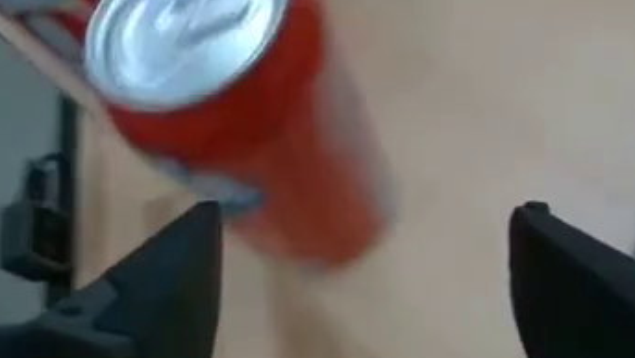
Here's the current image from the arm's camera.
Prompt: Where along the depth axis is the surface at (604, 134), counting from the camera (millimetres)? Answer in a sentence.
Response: The surface at (604, 134) lies at roughly 222 millimetres from the camera.

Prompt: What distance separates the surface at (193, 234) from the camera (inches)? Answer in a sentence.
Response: In camera coordinates, the surface at (193, 234) has a depth of 3.6 inches.

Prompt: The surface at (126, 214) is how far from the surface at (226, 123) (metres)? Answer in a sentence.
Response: The surface at (226, 123) and the surface at (126, 214) are 0.336 metres apart.

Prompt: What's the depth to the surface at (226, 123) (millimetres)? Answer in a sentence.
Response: The distance from the camera to the surface at (226, 123) is 145 millimetres.

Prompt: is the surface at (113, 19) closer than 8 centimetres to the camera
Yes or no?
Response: no

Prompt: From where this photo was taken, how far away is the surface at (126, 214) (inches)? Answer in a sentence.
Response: The estimated depth of the surface at (126, 214) from the camera is 17.9 inches.

